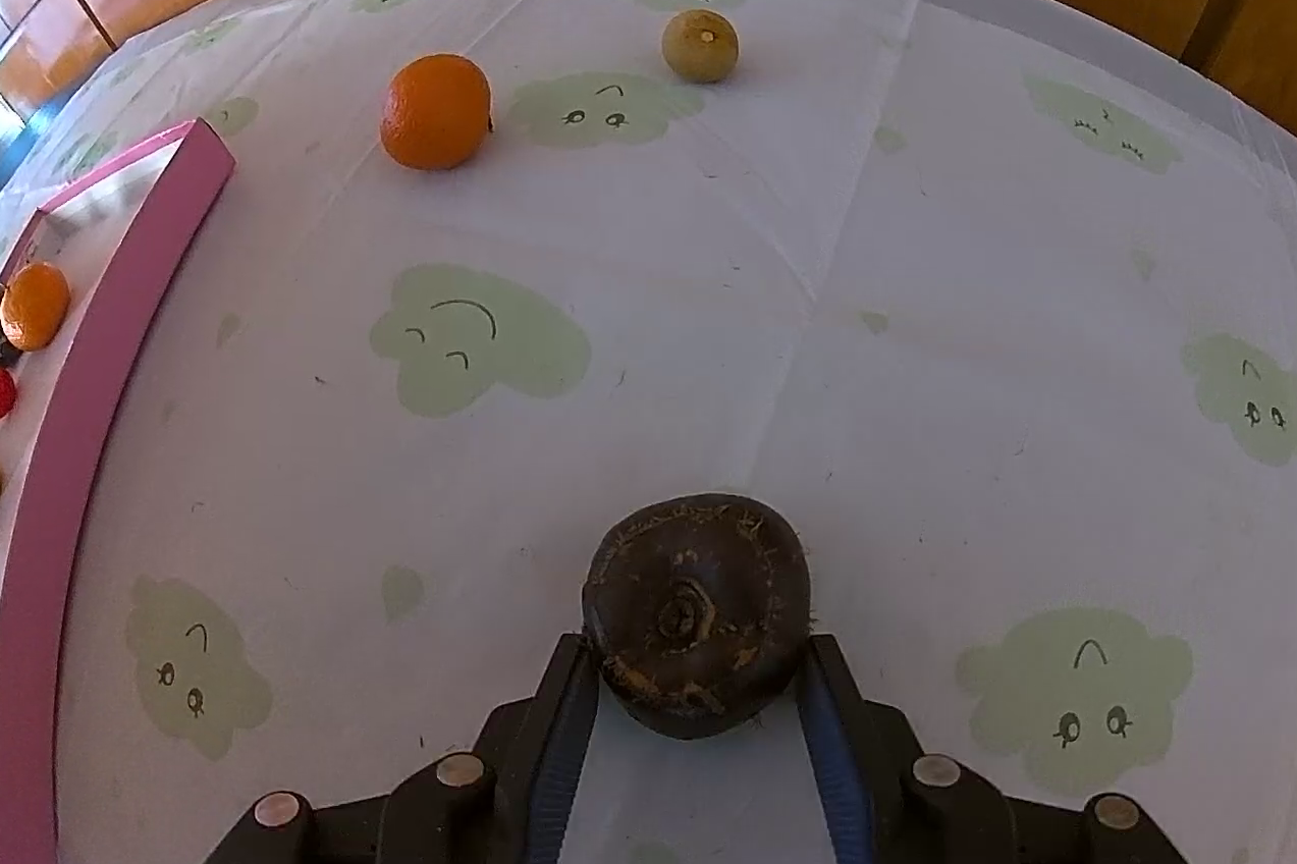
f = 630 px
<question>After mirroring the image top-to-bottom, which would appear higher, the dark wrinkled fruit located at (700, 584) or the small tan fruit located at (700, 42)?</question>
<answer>the dark wrinkled fruit</answer>
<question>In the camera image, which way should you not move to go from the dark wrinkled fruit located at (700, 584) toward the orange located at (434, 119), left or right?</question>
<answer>right</answer>
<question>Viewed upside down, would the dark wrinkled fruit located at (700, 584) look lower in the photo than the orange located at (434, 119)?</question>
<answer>no</answer>
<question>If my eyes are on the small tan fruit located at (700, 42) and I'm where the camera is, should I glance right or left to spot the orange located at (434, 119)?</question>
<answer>left</answer>
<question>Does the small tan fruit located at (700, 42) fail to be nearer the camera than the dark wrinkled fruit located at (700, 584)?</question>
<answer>yes</answer>
